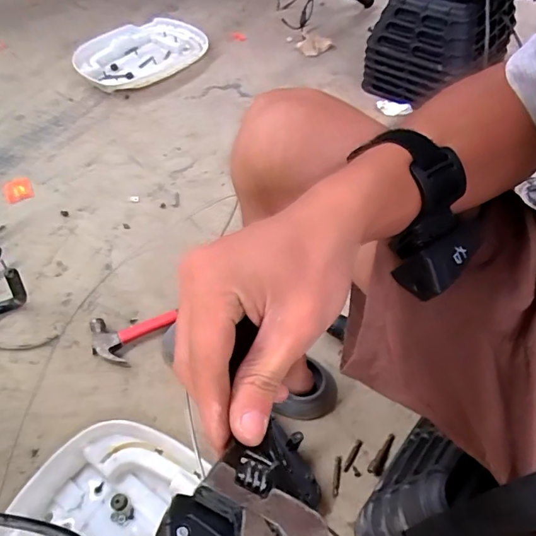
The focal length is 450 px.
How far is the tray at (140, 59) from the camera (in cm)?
128.0
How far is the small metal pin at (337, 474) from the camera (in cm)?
61.2
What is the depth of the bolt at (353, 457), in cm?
62.8
